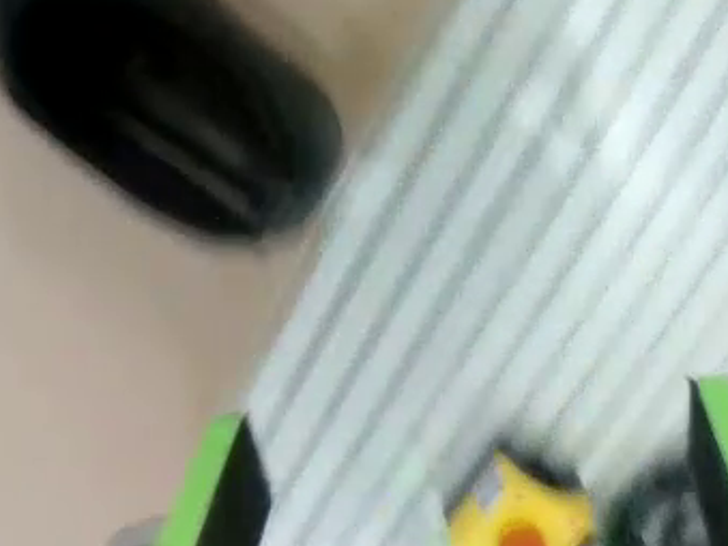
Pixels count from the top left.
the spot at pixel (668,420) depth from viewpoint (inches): 21.8
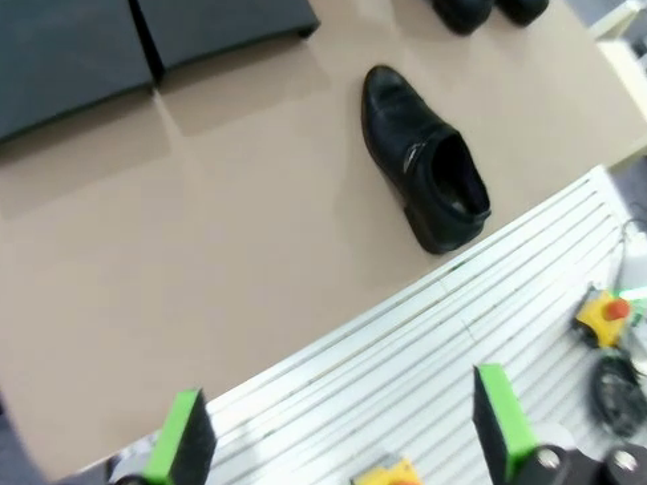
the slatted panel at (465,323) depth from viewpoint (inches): 28.9
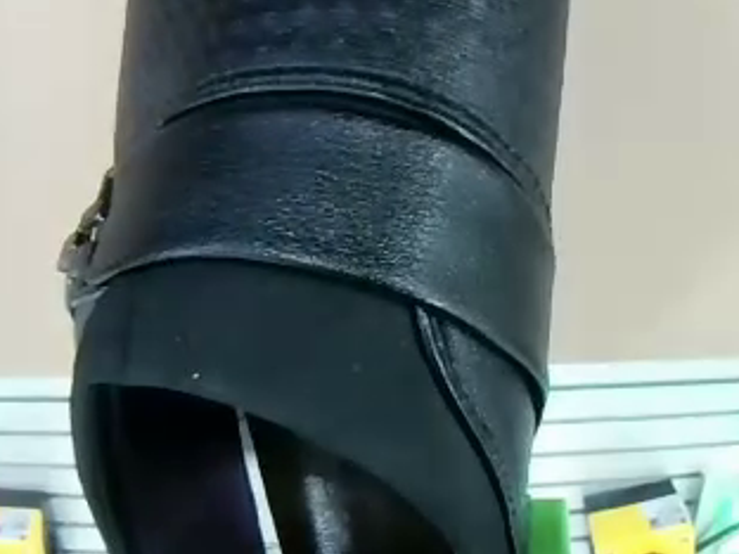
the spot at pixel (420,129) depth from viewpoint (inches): 4.1
